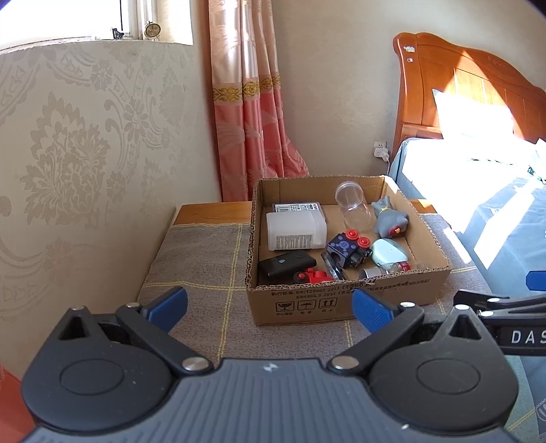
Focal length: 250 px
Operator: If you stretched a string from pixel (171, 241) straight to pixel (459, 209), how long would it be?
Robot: Around 94.5 centimetres
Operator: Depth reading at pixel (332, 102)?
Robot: Around 126.5 centimetres
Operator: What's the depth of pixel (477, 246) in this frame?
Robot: Around 64.1 centimetres
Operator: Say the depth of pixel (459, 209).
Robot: Around 75.2 centimetres
